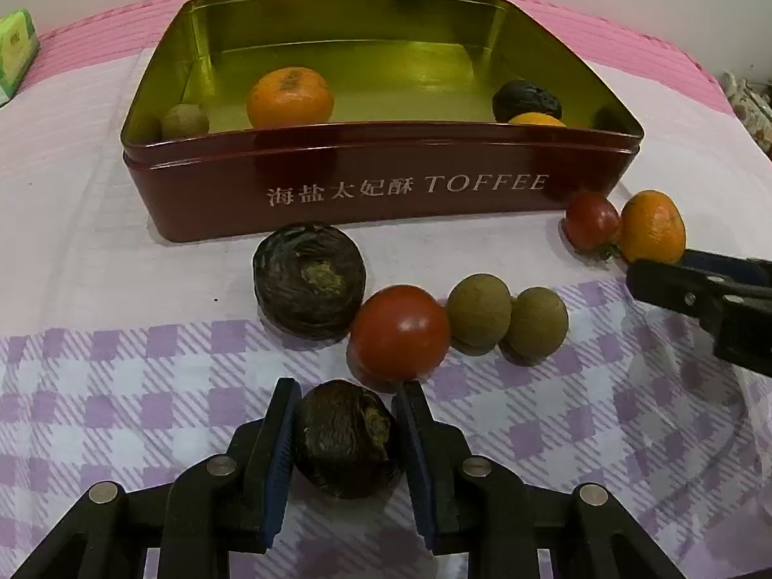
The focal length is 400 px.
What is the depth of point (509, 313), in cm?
12.7
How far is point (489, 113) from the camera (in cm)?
21.4
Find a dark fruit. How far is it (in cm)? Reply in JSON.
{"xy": [346, 435], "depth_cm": 9.7}
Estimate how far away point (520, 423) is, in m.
0.124
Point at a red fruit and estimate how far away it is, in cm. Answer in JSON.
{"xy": [400, 339], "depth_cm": 11.5}
